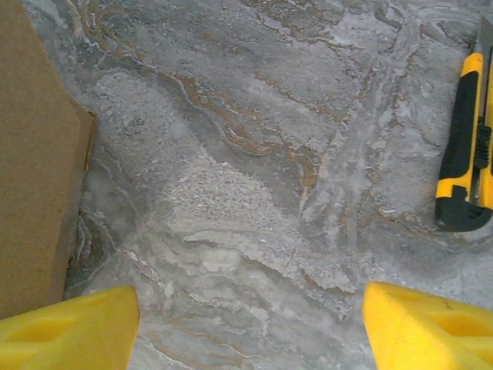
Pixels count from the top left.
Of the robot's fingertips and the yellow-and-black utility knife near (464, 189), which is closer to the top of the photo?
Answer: The yellow-and-black utility knife near (464, 189)
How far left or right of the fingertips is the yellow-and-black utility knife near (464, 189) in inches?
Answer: Right by 5.9 inches
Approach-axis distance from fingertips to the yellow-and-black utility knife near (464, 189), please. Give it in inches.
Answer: 4.5 inches
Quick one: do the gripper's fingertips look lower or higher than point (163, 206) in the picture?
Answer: Lower
